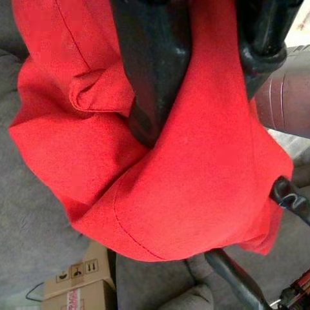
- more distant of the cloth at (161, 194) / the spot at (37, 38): The spot at (37, 38).
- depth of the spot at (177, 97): 60 millimetres.
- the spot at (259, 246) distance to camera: 206 millimetres.
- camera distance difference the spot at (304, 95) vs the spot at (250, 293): 51 millimetres.
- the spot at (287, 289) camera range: 209 millimetres.
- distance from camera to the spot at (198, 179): 65 millimetres.
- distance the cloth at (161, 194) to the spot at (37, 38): 92 millimetres.
